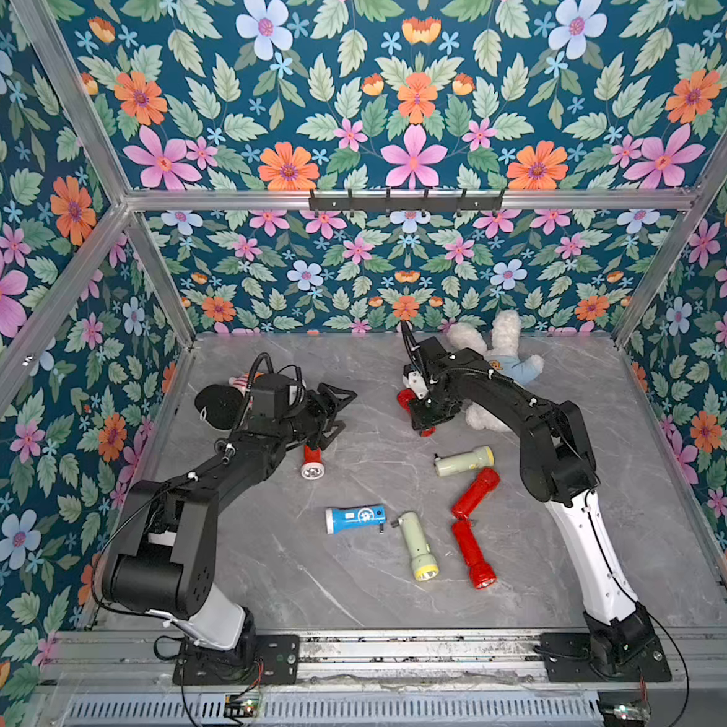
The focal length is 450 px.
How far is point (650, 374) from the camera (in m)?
1.143
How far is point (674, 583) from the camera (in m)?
0.832
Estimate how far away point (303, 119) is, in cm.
83.5
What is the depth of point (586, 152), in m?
0.887
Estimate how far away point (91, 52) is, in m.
0.758
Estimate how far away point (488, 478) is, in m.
0.928
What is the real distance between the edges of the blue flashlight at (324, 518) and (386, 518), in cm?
12.0
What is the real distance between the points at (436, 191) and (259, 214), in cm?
38.6
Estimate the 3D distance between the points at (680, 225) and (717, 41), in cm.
33.9
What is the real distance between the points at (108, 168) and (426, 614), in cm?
102.9
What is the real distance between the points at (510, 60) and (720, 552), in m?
1.013
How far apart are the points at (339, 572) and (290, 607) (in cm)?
10.4
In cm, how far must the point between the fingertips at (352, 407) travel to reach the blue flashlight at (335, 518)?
21.5
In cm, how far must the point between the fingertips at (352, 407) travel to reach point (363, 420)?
16.0
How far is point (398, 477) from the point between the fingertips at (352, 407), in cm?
19.2
